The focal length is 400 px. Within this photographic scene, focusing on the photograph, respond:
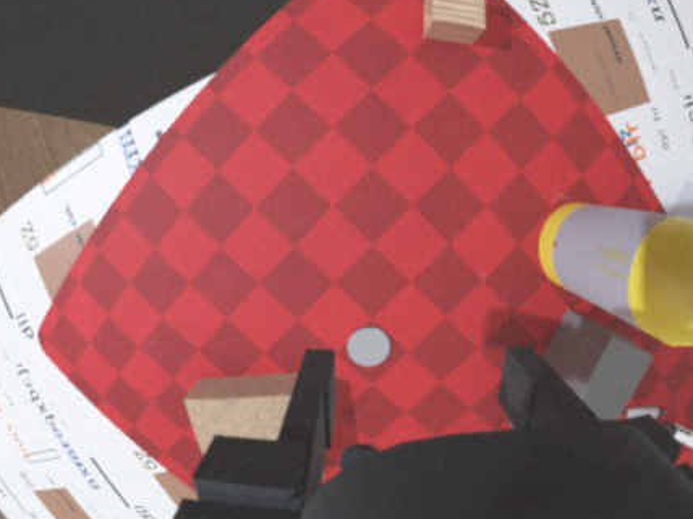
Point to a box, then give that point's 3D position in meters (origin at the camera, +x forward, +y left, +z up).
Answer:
[240, 406], at (0.178, 0.052, -0.071)

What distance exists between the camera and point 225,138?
7.06 inches

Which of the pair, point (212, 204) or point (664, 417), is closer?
point (212, 204)

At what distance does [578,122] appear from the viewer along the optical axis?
0.175 metres

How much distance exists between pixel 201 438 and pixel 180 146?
0.150 m

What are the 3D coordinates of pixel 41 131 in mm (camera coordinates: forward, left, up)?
(911, 929, 389)

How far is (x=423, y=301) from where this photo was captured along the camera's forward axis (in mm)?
194

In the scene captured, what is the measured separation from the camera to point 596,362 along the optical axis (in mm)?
155

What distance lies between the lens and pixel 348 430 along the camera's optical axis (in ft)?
0.684

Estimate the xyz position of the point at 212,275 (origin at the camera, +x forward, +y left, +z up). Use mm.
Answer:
(192, 67, -8)

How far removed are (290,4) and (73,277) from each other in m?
0.191

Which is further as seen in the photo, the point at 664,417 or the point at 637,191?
the point at 664,417

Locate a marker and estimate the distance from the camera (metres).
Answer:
(688, 437), 0.203 metres

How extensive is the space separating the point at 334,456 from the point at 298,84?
20.2 cm

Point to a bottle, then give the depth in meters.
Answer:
[663, 275], 0.098 meters

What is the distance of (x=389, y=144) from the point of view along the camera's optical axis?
0.590 feet

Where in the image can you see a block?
(596, 364)

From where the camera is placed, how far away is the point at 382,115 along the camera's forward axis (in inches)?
6.97

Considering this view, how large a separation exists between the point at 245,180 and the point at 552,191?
0.507 ft

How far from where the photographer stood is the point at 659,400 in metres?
0.208

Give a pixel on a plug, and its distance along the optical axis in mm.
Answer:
(643, 409), 200 mm

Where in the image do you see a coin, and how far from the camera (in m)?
[368, 346], 0.196 m
